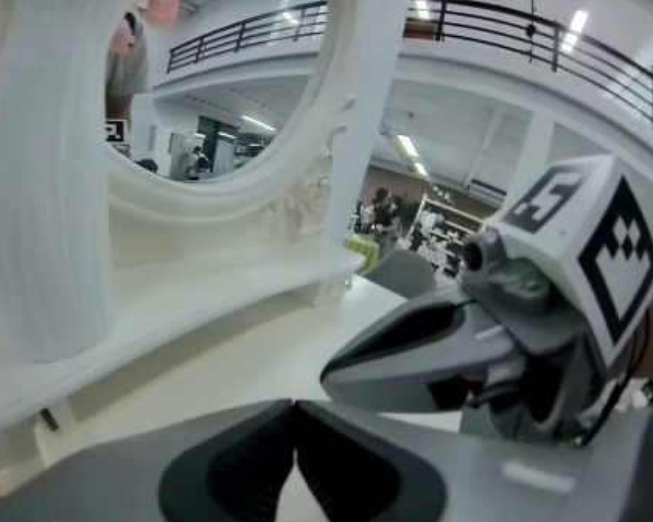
[request] The point at x=260, y=135 closer than the point at x=485, y=320? Return a boolean.
[reply] false
[request] The point at x=330, y=191 closer than the point at x=436, y=142? Return a boolean.
[reply] true
[request] The point at x=86, y=274 closer than the point at x=244, y=222? Return a boolean.
[reply] true
[request] What is the depth value of the point at x=237, y=184 (centimeters)?
[reply] 30.3 cm from the camera.
[request] Not the pixel distance, the real one: how far is the point at x=86, y=274 from the point at x=330, y=191 (centimeters)?
[reply] They're about 48.5 cm apart.
[request] If I drew a straight line from the point at x=260, y=135 to the point at x=237, y=184, how long would it be (centimeters)?
[reply] About 429.9 cm, straight-line.
[request] distance from the point at x=485, y=320 to the point at x=244, y=222 (centimeters)?
[reply] Somewhere around 32.2 cm.
